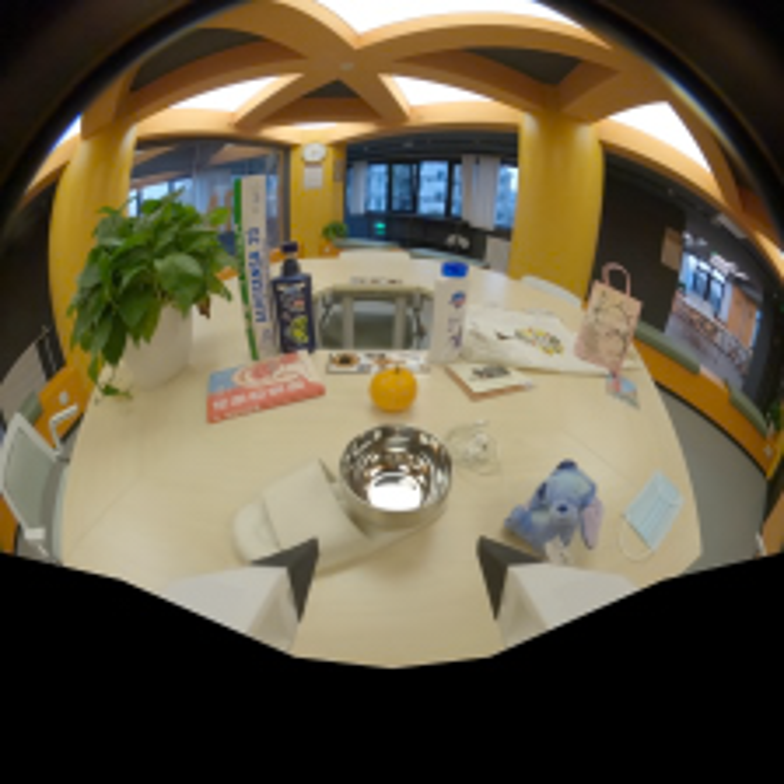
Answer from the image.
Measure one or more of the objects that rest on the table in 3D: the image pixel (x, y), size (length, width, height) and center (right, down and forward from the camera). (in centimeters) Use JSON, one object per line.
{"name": "blue plush toy", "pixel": [568, 502], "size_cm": [9.8, 9.1, 7.9], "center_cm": [18.9, 13.8, 27.6]}

